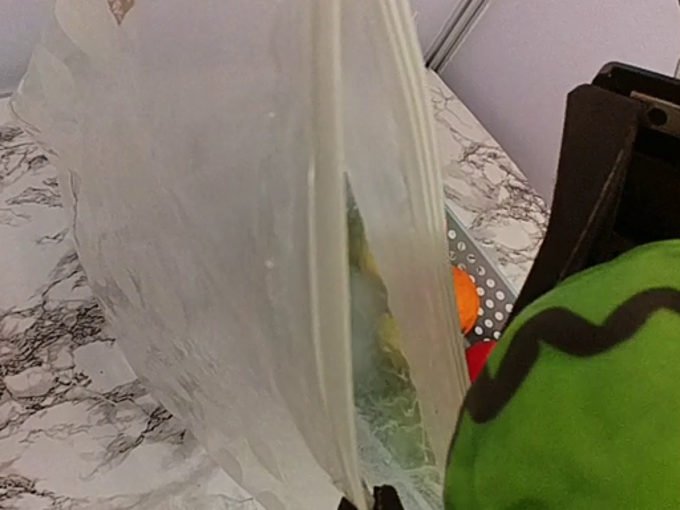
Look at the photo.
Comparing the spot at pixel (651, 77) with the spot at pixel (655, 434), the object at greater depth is the spot at pixel (651, 77).
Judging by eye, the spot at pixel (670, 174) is ten centimetres from the camera.
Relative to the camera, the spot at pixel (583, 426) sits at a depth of four centimetres.
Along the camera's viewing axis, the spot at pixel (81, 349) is thirty centimetres out.
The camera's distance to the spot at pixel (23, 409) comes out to twenty-five centimetres.
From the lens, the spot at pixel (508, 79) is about seventy-two centimetres away.
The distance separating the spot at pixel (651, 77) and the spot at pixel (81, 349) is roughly thirty-seven centimetres.
